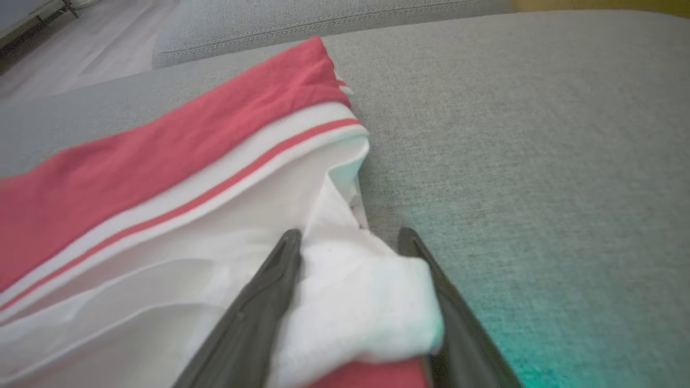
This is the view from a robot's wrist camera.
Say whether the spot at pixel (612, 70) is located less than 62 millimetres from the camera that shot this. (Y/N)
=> N
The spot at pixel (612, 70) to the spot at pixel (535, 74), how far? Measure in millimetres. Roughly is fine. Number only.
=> 45
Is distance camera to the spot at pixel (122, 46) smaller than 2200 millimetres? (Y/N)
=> Y
